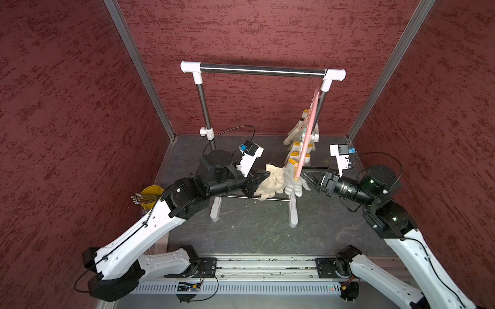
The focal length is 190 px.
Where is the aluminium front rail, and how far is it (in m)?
(256, 268), 0.766 m
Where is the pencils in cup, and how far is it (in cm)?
(138, 198), 75.4 cm
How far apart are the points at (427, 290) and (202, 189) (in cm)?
54.7
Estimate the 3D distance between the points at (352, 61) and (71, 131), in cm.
113.9
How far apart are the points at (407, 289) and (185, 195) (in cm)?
62.7
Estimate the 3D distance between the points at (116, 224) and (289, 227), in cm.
73.7
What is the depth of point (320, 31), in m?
0.788
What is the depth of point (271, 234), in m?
0.842
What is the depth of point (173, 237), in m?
0.827
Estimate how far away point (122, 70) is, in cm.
79.9
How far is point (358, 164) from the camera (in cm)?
114.1
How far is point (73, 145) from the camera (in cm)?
58.2
